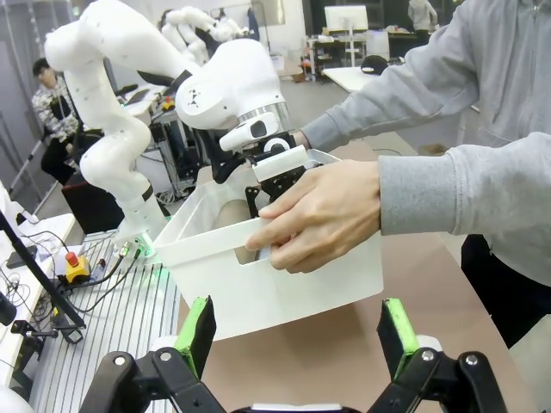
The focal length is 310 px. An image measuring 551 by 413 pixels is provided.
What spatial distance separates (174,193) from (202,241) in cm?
228.7

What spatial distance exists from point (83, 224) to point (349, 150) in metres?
2.13

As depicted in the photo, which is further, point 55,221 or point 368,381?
point 55,221

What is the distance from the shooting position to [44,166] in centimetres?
237.7

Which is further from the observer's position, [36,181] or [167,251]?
[36,181]

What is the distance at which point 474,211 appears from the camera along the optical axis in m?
0.25

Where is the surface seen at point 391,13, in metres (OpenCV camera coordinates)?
(2.137, -3.765, 4.579)

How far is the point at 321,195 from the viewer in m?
0.28

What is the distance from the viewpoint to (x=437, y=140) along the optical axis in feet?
9.50

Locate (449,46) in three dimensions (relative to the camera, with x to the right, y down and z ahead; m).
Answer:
(0.300, -0.295, 0.417)

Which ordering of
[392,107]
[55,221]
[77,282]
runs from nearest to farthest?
[392,107]
[77,282]
[55,221]

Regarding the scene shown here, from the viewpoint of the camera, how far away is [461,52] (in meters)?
0.41

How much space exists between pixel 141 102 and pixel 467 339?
268.9 centimetres

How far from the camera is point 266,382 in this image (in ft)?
1.51

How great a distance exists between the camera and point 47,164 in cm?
240.6

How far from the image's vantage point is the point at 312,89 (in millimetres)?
4660

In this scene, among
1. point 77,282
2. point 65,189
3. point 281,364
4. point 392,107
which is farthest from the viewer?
point 65,189

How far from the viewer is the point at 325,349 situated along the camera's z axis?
49.7cm

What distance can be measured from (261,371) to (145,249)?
59.9 centimetres

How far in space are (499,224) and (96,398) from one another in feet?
1.12

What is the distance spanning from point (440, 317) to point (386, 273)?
0.15 metres

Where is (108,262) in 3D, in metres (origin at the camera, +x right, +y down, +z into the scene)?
(-0.559, 0.154, 0.929)

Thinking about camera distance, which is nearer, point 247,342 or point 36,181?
point 247,342
